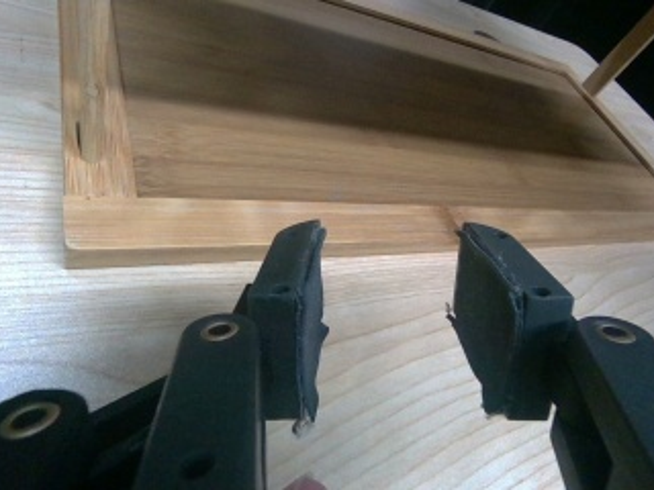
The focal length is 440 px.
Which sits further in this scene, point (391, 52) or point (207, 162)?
point (391, 52)

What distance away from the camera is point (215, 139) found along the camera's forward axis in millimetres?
179

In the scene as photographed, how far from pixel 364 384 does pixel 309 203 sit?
0.230 ft

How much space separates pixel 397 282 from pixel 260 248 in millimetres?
59

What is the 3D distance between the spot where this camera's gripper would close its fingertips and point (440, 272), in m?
0.087

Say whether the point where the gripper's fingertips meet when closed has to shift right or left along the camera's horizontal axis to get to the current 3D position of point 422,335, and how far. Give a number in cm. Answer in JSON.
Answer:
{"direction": "right", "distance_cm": 2.0}

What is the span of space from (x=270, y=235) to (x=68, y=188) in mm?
62

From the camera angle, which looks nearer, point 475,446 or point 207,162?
point 475,446

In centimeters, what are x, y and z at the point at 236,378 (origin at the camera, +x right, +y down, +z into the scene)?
(-1.2, 1.8, 6.2)

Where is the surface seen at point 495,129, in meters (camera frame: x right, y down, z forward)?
(0.115, -0.079, 0.297)

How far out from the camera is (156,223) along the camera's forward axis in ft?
0.456

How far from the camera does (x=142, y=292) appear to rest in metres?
0.133

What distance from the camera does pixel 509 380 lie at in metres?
0.076

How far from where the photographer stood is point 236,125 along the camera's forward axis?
0.189 metres

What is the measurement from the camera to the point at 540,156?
301mm

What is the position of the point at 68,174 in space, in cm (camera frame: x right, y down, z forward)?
(-7.8, -2.1, 13.7)

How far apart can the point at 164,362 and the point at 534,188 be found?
23.6cm

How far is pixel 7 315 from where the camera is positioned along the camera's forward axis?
115 mm

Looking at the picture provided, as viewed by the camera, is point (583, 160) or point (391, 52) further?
point (583, 160)

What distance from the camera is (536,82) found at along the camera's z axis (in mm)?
394

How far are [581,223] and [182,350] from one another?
0.255m

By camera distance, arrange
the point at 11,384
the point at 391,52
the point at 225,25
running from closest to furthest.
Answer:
the point at 11,384, the point at 225,25, the point at 391,52

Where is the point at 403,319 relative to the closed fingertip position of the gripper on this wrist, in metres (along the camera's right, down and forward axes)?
(0.013, 0.022, 0.055)

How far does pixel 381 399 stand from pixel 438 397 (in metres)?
0.023

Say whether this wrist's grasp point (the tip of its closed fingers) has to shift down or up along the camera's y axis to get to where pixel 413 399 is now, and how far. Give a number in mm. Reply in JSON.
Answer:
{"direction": "down", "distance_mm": 45}

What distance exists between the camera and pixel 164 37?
0.205 m

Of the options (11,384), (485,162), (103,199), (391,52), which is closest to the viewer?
(11,384)
